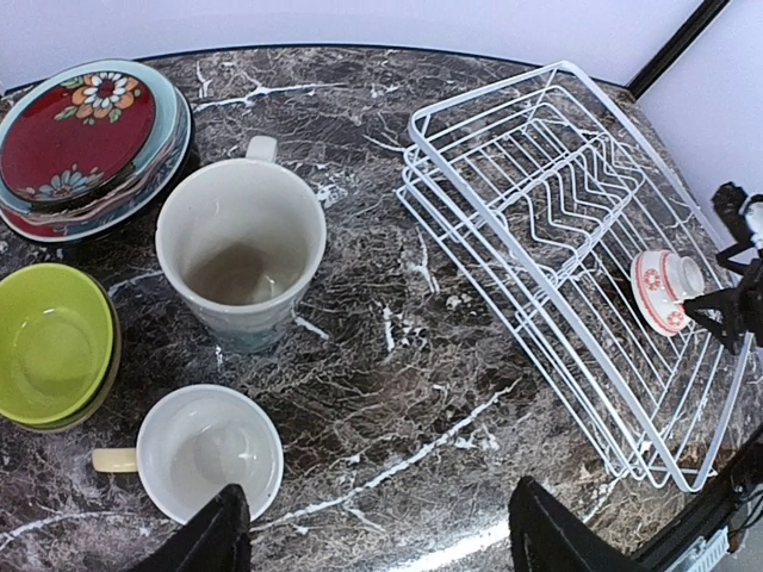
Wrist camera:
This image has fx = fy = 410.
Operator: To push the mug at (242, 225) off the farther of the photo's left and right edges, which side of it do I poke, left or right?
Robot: left
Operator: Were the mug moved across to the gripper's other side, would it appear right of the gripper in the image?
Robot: yes
